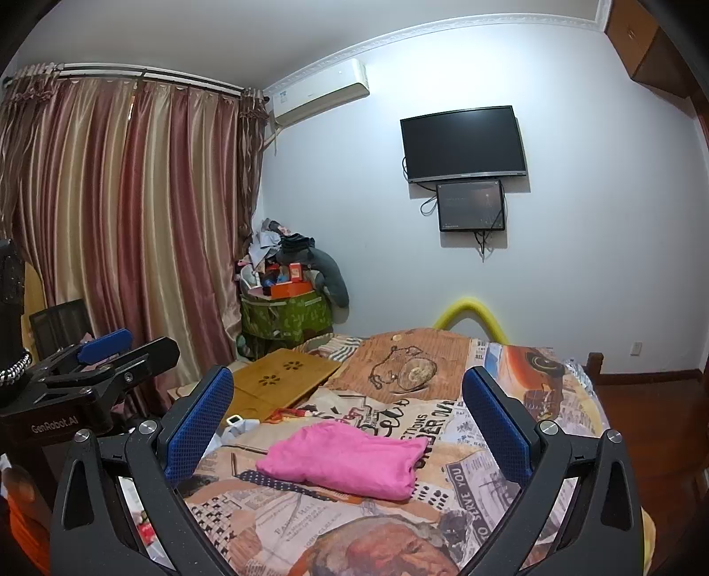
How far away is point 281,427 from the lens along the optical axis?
0.555 meters

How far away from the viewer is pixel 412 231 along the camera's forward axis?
1.646 meters

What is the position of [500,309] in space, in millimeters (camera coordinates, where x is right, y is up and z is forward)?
(928, -86, 1445)

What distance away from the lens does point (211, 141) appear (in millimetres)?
1745

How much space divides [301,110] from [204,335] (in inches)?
72.57

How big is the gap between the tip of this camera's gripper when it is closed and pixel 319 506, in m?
0.335

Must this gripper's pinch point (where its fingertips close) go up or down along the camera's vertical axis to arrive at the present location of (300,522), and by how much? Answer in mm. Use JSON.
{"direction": "down", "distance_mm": 279}

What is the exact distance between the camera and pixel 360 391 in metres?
0.775

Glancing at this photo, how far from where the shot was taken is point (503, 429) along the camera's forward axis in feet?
0.247

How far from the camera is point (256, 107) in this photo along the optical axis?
6.317 ft

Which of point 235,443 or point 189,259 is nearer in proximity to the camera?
point 235,443

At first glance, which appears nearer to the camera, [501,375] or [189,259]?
[501,375]

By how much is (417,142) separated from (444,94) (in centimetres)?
41.2

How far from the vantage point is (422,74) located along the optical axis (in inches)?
52.04

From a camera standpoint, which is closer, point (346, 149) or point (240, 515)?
point (240, 515)

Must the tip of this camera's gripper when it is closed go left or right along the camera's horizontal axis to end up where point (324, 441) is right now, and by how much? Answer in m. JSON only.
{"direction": "left", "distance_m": 0.044}

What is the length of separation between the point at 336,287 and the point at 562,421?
163.3 cm

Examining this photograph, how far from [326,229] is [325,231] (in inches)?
0.54

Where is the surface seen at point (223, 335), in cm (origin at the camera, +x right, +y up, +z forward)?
(-85.2, -27.8, 176.8)

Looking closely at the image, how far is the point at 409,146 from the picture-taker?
1463 millimetres

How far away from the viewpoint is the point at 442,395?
2.190ft

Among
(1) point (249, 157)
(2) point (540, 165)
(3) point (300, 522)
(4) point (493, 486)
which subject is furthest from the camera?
(1) point (249, 157)

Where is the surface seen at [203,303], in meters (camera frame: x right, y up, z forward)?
(-0.967, -0.053, 1.678)

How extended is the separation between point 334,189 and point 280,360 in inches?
51.92

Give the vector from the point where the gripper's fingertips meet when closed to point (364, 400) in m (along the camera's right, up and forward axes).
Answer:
(0.054, -0.264, 0.613)

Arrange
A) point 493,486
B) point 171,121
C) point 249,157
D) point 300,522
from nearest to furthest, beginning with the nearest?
point 300,522, point 493,486, point 171,121, point 249,157

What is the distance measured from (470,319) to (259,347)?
1.525 m
